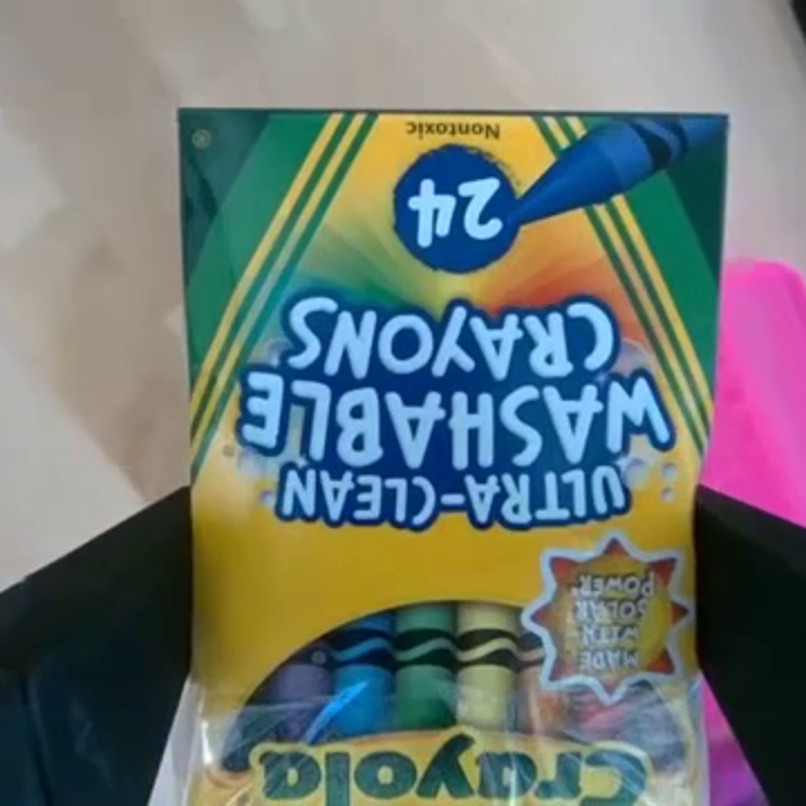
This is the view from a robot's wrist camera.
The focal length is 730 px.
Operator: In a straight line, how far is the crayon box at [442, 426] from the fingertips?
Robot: 27 mm
